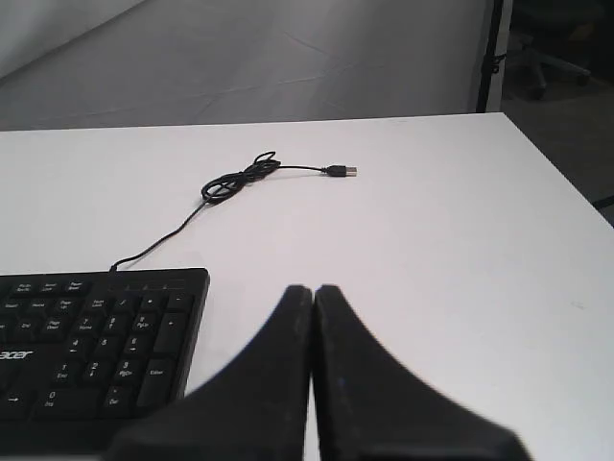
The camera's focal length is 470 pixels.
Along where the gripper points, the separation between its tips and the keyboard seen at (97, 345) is 16 centimetres.
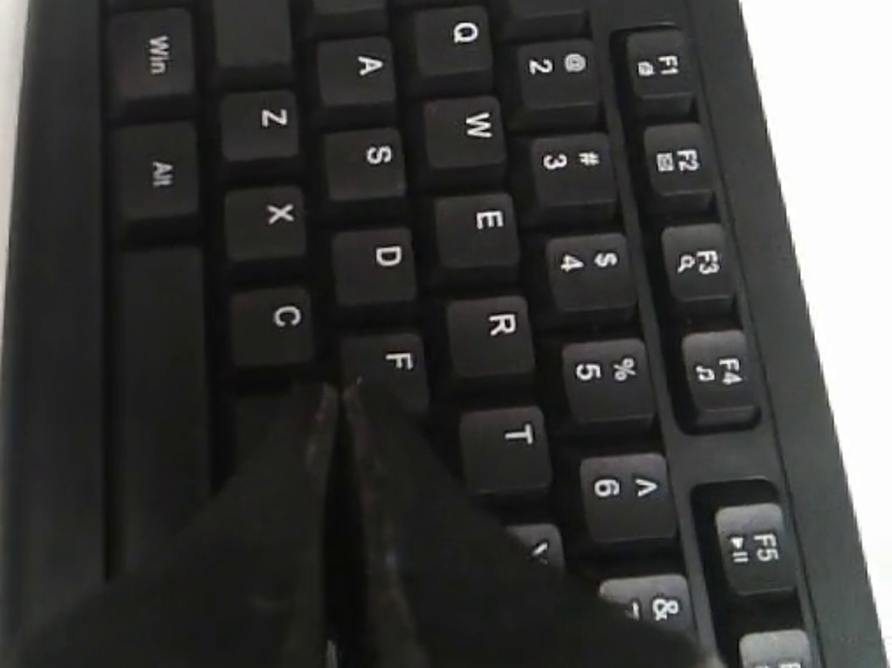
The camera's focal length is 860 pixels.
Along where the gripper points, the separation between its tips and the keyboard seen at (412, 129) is 6 centimetres.
